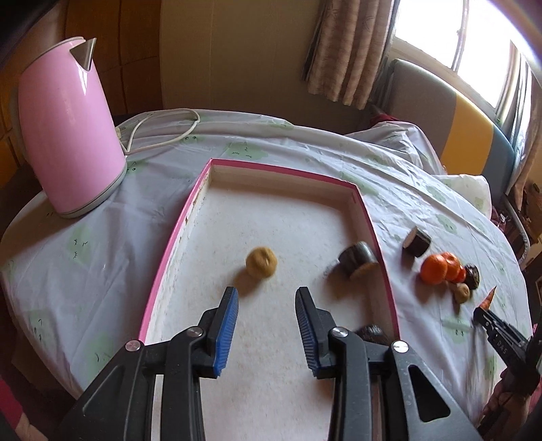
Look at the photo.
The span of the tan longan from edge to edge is 0.027 m.
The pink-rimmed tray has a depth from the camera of 0.164 m.
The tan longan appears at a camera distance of 0.163 m.
